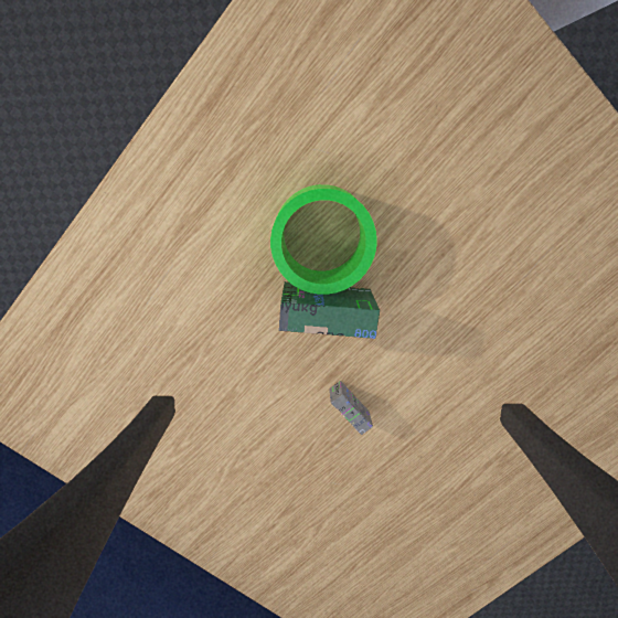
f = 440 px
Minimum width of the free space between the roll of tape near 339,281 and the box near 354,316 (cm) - 0.4 cm
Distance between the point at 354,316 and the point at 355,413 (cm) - 13.0 cm
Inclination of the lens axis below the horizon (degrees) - 70°
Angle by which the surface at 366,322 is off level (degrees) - 0°
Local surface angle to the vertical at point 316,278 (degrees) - 1°
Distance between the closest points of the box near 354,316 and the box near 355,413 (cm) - 8.1 cm
